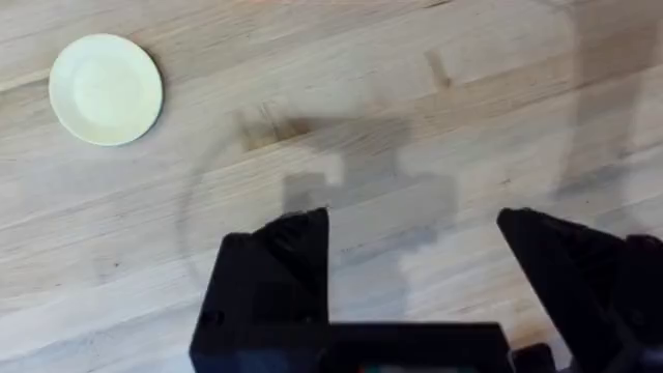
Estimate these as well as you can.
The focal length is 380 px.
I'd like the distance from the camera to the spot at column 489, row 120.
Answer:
The spot at column 489, row 120 sits about 0.423 metres away.
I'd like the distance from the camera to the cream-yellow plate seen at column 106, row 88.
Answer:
The cream-yellow plate seen at column 106, row 88 sits about 0.400 metres away.
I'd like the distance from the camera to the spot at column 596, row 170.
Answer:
The spot at column 596, row 170 sits about 0.433 metres away.
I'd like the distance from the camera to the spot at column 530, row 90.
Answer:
The spot at column 530, row 90 sits about 0.422 metres away.
